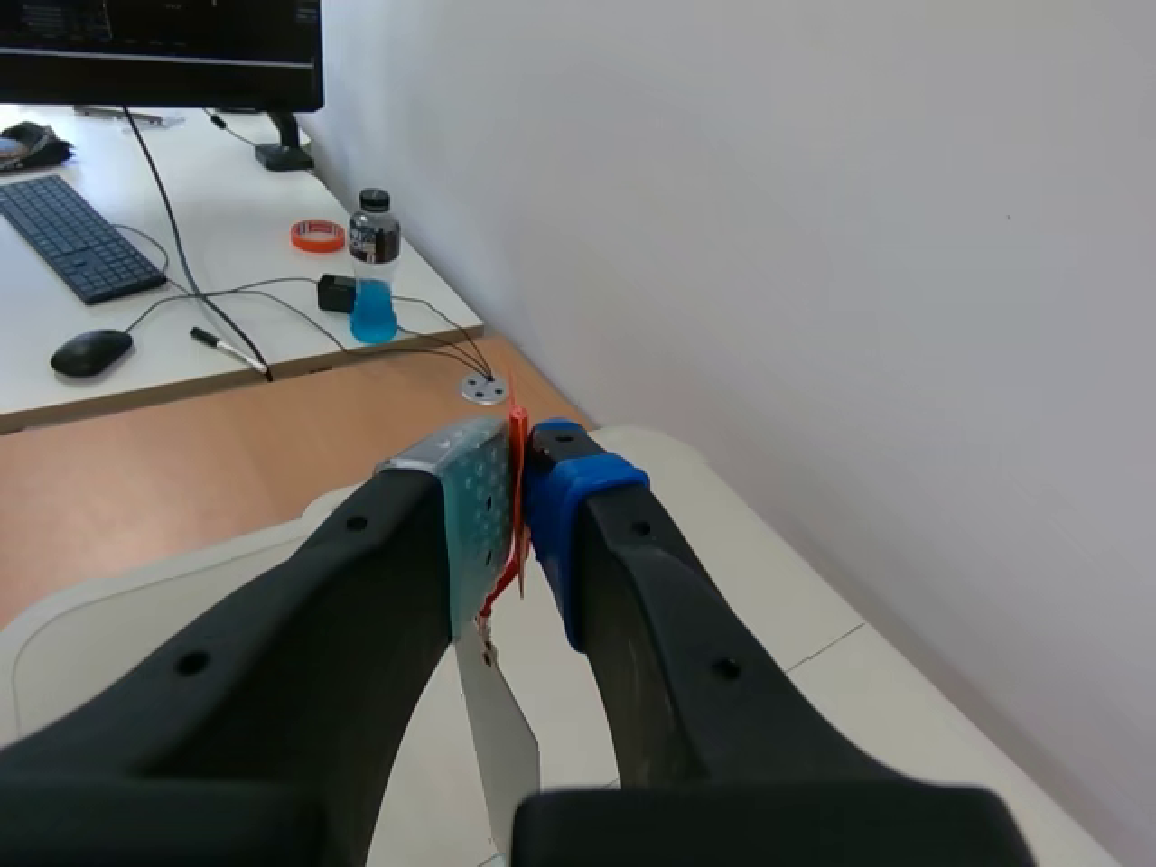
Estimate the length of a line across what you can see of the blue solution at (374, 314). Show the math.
Physical span ≈ 9.5 cm
Edges: (374, 280), (374, 344)
Span in the image = 344 − 280 = 64 px
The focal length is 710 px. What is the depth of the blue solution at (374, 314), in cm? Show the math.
Depth = focal length × physical span ÷ span in the image = 710 × 9.5 ÷ 64 = 105.4 cm
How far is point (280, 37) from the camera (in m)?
1.18
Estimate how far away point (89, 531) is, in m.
0.73
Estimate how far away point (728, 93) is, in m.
0.69
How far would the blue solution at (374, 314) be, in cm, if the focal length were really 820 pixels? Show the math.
Depth = focal length × physical span ÷ span in the image = 820 × 9.5 ÷ 64 = 121.7 cm
